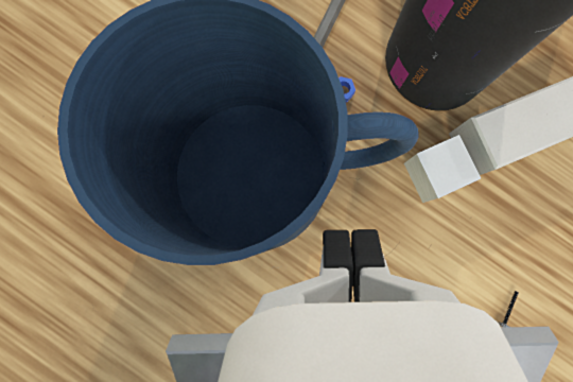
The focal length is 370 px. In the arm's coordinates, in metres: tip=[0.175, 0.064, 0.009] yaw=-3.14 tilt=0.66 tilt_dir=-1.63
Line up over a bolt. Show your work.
Bolt: pixel (509, 310)
Going straight down, the gripper lands at: (334, 245)
Error right in the picture ≈ 0.103 m
Error up in the picture ≈ -0.039 m
Picture right, in the arm's axes = (cos(yaw), sin(yaw)) = (cos(-3.14), sin(-3.14)) = (-1.000, -0.002)
Picture up, in the arm's axes = (-sin(yaw), cos(yaw)) = (0.002, -1.000)
Move = error right × picture right + error up × picture up = 0.103 × (-1.000, -0.002) + (-0.039) × (0.002, -1.000) = (-0.103, 0.039) m
New position = tip + move = (0.175, 0.064) + (-0.103, 0.039) = (0.072, 0.103) m
Length of the move = √((-0.103)² + 0.039²) = 0.110 m
Already lined up (within 0.02 m)? 0.110 ≥ 0.02, so no
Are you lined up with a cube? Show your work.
Cube: pixel (441, 169)
Going straight down, the gripper lands at: (334, 245)
Error right in the picture ≈ 0.058 m
Error up in the picture ≈ 0.041 m
Picture right, in the arm's axes = (cos(yaw), sin(yaw)) = (cos(-3.14), sin(-3.14)) = (-1.000, -0.002)
Picture up, in the arm's axes = (-sin(yaw), cos(yaw)) = (0.002, -1.000)
Move = error right × picture right + error up × picture up = 0.058 × (-1.000, -0.002) + 0.041 × (0.002, -1.000) = (-0.058, -0.041) m
New position = tip + move = (0.175, 0.064) + (-0.058, -0.041) = (0.117, 0.023) m
Length of the move = √((-0.058)² + (-0.041)²) = 0.071 m
Lined up (within 0.02 m)? 0.071 ≥ 0.02, so no
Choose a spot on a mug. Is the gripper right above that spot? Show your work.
Mug: pixel (211, 129)
Going straight down, the gripper lands at: (334, 245)
Error right in the picture ≈ -0.072 m
Error up in the picture ≈ 0.069 m
Picture right, in the arm's axes = (cos(yaw), sin(yaw)) = (cos(-3.14), sin(-3.14)) = (-1.000, -0.002)
Picture up, in the arm's axes = (-sin(yaw), cos(yaw)) = (0.002, -1.000)
Move = error right × picture right + error up × picture up = -0.072 × (-1.000, -0.002) + 0.069 × (0.002, -1.000) = (0.072, -0.069) m
New position = tip + move = (0.175, 0.064) + (0.072, -0.069) = (0.247, -0.005) m
Length of the move = √(0.072² + (-0.069)²) = 0.100 m
Lined up (within 0.02 m)? 0.100 ≥ 0.02, so no
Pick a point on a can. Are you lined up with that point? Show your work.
Can: pixel (465, 45)
Going straight down, the gripper lands at: (334, 245)
Error right in the picture ≈ 0.052 m
Error up in the picture ≈ 0.086 m
Picture right, in the arm's axes = (cos(yaw), sin(yaw)) = (cos(-3.14), sin(-3.14)) = (-1.000, -0.002)
Picture up, in the arm's axes = (-sin(yaw), cos(yaw)) = (0.002, -1.000)
Move = error right × picture right + error up × picture up = 0.052 × (-1.000, -0.002) + 0.086 × (0.002, -1.000) = (-0.052, -0.086) m
New position = tip + move = (0.175, 0.064) + (-0.052, -0.086) = (0.123, -0.022) m
Length of the move = √((-0.052)² + (-0.086)²) = 0.100 m
Lined up (within 0.02 m)? 0.100 ≥ 0.02, so no
